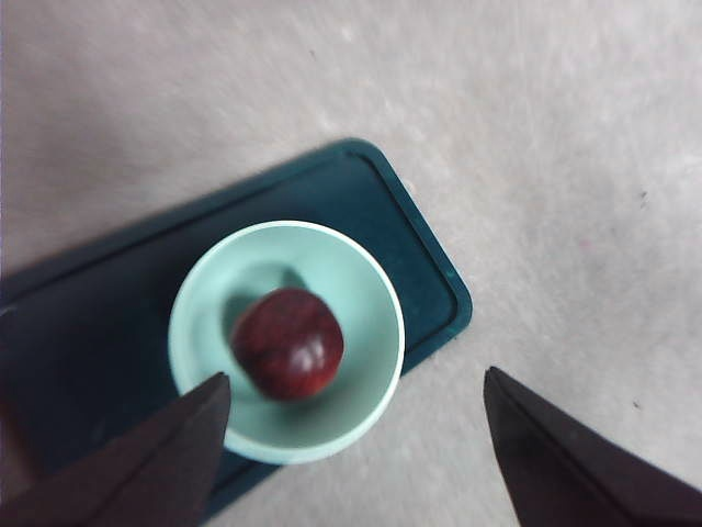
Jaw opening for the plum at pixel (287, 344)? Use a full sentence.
Edge to edge, the plum at pixel (287, 344) spans 5.4 cm.
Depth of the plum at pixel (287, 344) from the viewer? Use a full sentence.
The plum at pixel (287, 344) appears at a camera distance of 25.9 cm.
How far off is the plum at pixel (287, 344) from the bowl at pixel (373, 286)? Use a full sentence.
The bowl at pixel (373, 286) and the plum at pixel (287, 344) are 6.4 cm apart.
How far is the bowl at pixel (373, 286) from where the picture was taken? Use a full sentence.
The bowl at pixel (373, 286) sits 29.3 cm from the camera.
